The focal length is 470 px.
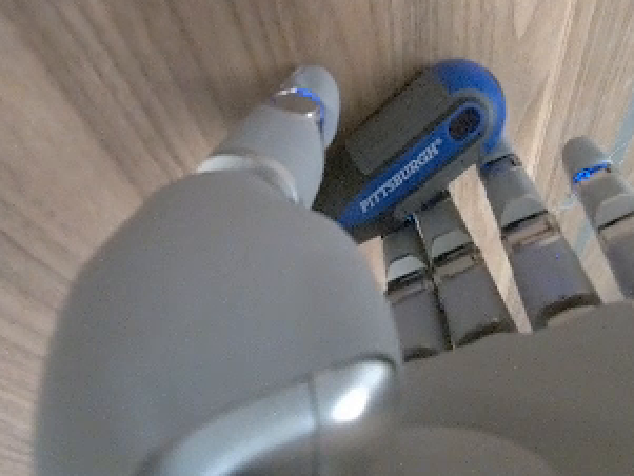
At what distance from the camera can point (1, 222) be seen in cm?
13.6

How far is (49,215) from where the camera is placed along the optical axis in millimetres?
141

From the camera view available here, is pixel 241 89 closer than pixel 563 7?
Yes

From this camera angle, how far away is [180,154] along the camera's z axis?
0.471 ft

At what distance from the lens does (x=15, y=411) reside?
0.19 metres

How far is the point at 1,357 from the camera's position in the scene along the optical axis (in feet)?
0.56

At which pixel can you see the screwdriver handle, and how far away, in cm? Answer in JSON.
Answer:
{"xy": [411, 161], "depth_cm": 13.5}

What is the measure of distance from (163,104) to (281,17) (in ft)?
0.12

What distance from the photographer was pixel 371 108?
0.16 metres

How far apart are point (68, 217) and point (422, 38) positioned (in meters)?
0.12

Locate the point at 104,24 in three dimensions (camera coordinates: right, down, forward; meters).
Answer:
(-0.047, -0.045, 0.112)

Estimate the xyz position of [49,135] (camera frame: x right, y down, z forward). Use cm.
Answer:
(-6.4, -2.3, 12.5)

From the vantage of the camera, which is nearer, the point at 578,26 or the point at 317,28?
the point at 317,28

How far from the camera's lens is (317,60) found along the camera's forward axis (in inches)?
5.50

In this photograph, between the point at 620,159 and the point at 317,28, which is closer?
the point at 317,28

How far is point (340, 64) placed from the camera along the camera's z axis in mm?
144

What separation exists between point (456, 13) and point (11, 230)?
14.4 cm

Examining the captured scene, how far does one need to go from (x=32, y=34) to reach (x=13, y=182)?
0.04 meters
